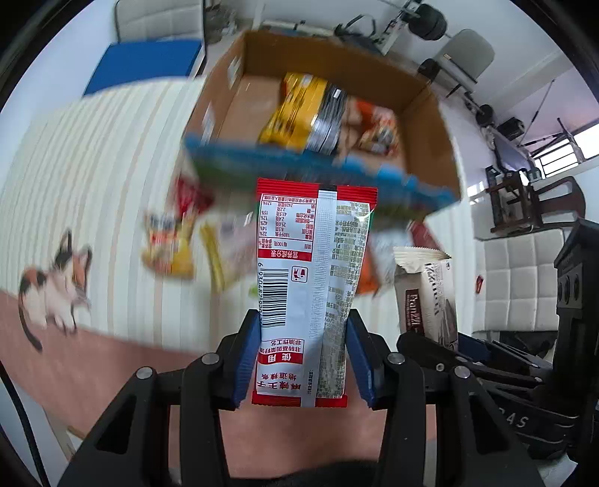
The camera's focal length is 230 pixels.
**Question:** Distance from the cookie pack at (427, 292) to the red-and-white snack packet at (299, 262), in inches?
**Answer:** 3.7 in

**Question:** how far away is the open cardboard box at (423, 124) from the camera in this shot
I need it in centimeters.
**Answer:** 33.0 cm

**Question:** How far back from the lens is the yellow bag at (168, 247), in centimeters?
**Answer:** 26.9 cm

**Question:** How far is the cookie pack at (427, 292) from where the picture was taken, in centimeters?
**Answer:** 13.7 cm

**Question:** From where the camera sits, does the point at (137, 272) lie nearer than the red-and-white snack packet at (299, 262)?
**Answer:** No

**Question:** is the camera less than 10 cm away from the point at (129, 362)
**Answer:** No

